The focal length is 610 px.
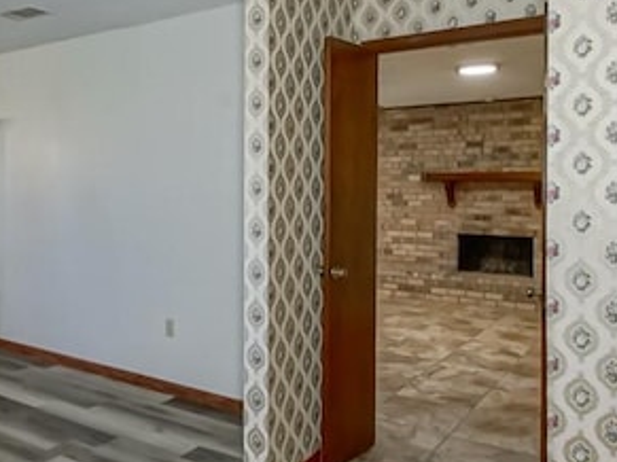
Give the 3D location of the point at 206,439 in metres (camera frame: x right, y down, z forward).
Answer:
(-0.57, 1.11, 3.37)

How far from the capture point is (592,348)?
205 centimetres

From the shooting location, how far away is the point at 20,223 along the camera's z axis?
4725 millimetres

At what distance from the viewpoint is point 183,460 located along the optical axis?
3105mm

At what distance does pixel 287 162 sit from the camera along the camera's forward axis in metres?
2.66

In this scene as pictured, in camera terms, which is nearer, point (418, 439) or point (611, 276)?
point (611, 276)

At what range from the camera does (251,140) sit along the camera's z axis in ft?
8.37

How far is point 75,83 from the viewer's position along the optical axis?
170 inches

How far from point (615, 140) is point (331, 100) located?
1.28 metres

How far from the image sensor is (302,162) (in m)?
2.79

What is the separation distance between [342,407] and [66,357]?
7.92ft

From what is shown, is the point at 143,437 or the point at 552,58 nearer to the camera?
the point at 552,58

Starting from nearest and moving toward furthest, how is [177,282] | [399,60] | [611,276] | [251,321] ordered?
[611,276] → [251,321] → [177,282] → [399,60]

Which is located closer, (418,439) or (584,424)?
(584,424)

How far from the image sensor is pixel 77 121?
4334mm

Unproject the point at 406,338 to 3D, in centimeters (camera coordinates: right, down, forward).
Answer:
(87, 97, 600)

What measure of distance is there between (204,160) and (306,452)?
1.83 metres

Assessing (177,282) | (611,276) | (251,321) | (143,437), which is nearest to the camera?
(611,276)

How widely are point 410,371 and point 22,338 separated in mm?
3075

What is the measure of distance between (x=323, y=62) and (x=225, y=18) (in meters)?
1.12

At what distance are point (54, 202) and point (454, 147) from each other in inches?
199

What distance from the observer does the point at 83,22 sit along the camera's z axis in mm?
3886

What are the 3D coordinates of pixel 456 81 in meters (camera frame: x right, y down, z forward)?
(1.43, -1.50, 6.12)
